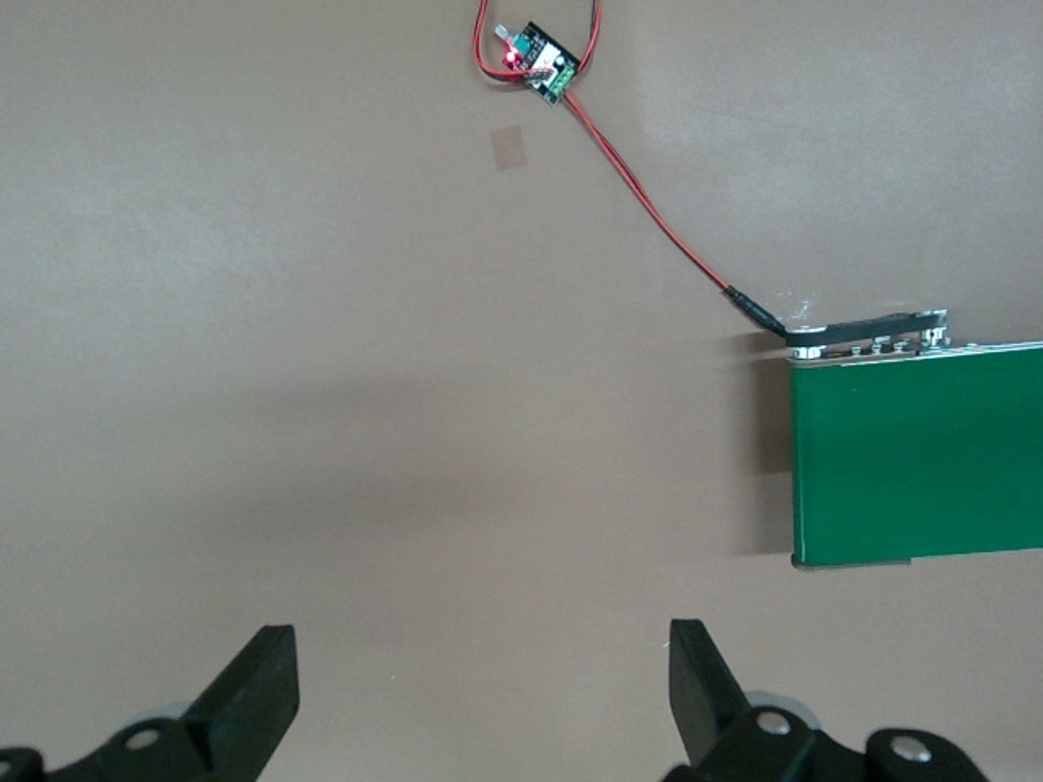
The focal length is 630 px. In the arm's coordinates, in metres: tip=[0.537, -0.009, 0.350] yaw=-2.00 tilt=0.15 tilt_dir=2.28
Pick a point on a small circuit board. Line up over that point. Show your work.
Small circuit board: pixel (533, 49)
Spot straight below the gripper: (540, 377)
Error right in the image: about 0.000 m
Error up in the image: about 0.245 m
Image right, in the arm's axes = (cos(yaw), sin(yaw)) = (cos(-2.00), sin(-2.00)) = (-0.416, -0.909)
Image up, in the arm's axes = (-sin(yaw), cos(yaw)) = (0.909, -0.416)
Move = error right * image right + error up * image up = 0.000 * (-0.416, -0.909) + 0.245 * (0.909, -0.416) = (0.223, -0.102) m
New position = tip + move = (0.537, -0.009) + (0.223, -0.102) = (0.760, -0.111) m
Distance to move = sqrt(0.223^2 + (-0.102)^2) = 0.245 m
Lined up before moving (within 0.02 m)? 0.245 >= 0.02, so no
